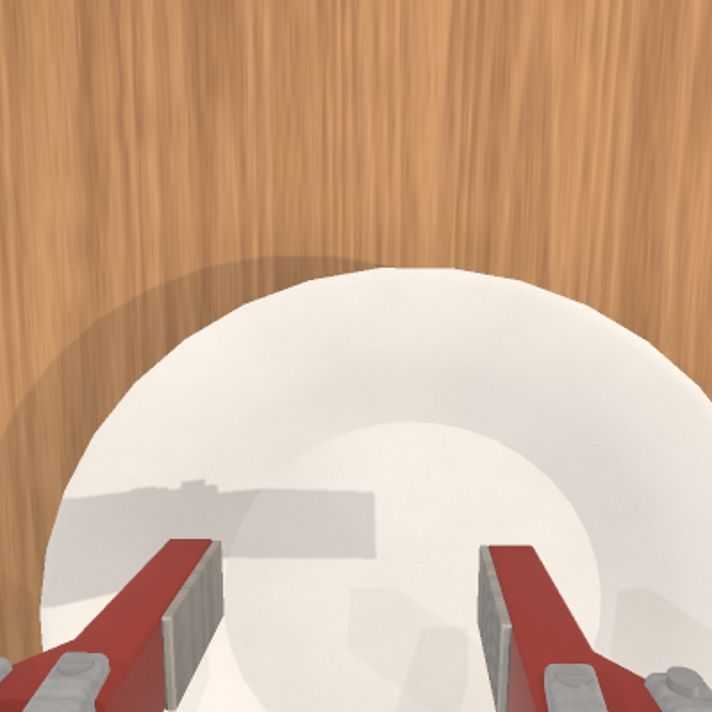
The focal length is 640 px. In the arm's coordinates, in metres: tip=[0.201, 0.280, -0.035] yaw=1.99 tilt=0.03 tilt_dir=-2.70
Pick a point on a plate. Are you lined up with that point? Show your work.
Plate: pixel (379, 539)
Where the gripper would land: (359, 528)
Error right in the picture ≈ 0.005 m
Error up in the picture ≈ -0.002 m
Picture right, in the arm's axes = (cos(yaw), sin(yaw)) = (cos(1.99), sin(1.99)) = (-0.407, 0.913)
Picture up, in the arm's axes = (-sin(yaw), cos(yaw)) = (-0.913, -0.407)
Move = error right × picture right + error up × picture up = 0.005 × (-0.407, 0.913) + (-0.002) × (-0.913, -0.407) = (0.000, 0.005) m
Target = tip + move = (0.201, 0.280) + (0.000, 0.005) = (0.201, 0.285) m
Length of the move = √(0.000² + 0.005²) = 0.005 m
Lined up (within 0.02 m)? 0.005 < 0.02, so yes
